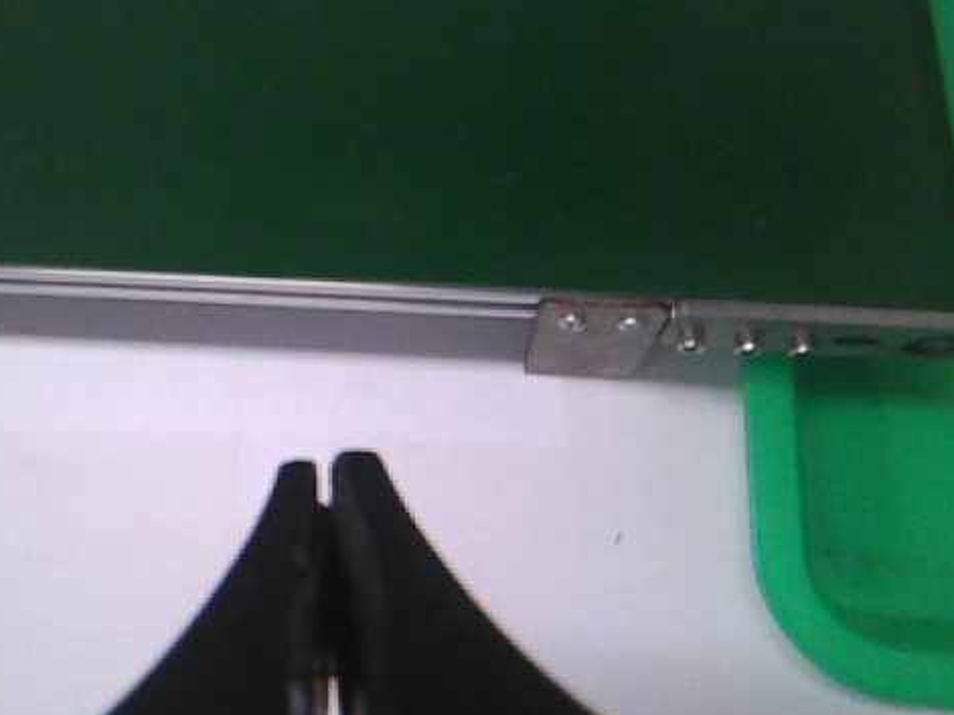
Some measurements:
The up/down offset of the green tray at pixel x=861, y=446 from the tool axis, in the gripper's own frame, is 8.9 centimetres down.
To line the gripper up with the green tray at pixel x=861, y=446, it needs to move 16.3 centimetres right.
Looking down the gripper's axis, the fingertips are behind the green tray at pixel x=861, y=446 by 16.7 centimetres.
